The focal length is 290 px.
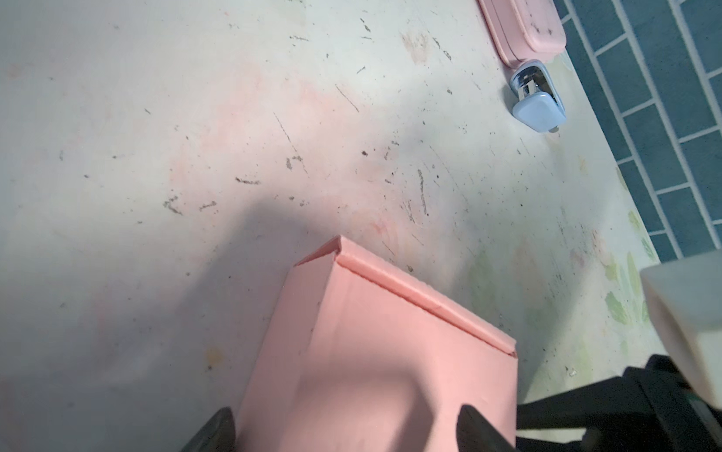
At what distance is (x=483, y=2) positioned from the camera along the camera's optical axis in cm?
29.5

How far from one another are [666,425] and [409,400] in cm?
11.2

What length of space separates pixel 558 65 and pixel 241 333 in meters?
0.46

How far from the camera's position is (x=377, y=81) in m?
0.19

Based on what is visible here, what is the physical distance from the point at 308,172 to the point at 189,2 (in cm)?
8.6

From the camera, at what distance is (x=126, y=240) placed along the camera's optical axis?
98mm

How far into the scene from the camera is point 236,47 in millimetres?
142

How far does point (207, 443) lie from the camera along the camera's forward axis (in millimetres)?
71

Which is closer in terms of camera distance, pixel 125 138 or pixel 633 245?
pixel 125 138

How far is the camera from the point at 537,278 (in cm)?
24.7

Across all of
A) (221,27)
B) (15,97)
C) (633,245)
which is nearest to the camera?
(15,97)

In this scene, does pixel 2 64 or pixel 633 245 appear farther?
pixel 633 245

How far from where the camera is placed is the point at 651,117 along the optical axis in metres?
0.46

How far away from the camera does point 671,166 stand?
466 millimetres

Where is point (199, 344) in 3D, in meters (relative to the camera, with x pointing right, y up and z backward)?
(-0.059, -0.041, -0.101)

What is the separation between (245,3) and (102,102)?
0.277 feet

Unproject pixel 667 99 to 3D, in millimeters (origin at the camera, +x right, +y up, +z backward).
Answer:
(416, 159, -443)

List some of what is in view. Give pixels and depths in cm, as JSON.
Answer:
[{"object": "lid", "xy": [389, 350], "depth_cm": 9.7}]
